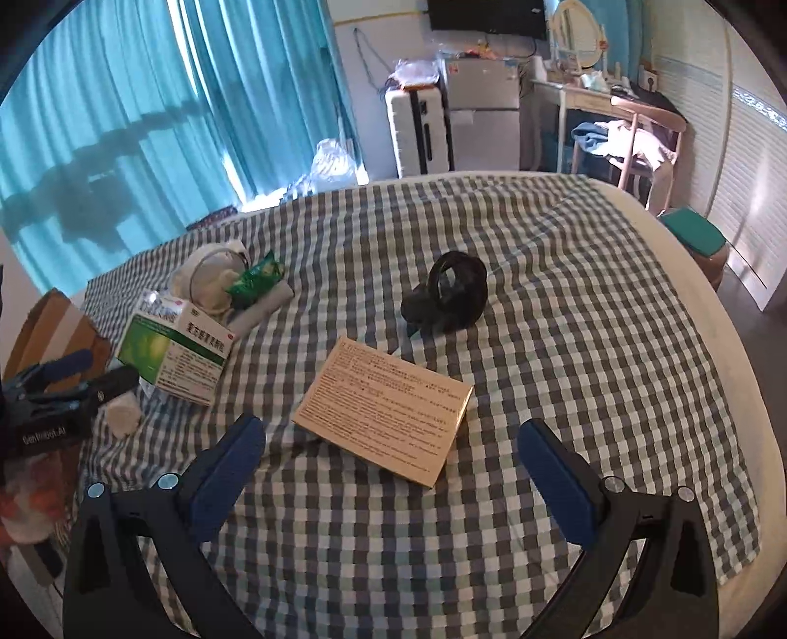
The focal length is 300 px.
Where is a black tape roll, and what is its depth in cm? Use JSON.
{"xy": [450, 294], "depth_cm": 22.9}
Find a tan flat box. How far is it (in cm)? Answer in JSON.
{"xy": [388, 402], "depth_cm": 19.3}
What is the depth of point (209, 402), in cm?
24.3
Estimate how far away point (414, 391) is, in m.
0.196
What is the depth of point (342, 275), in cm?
30.8
